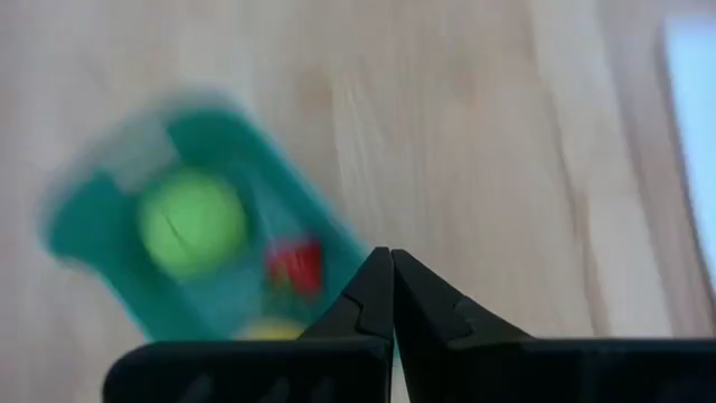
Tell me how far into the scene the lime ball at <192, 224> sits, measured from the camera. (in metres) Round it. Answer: 0.19 m, roughly.
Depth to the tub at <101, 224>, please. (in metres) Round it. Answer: Roughly 0.20 m.
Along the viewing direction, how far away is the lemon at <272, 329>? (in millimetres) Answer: About 192 mm.
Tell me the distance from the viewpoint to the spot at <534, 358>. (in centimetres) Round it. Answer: Close to 4 cm.
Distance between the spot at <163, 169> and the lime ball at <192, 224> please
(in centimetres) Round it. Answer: My estimate is 5 cm.
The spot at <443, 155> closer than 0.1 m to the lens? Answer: No
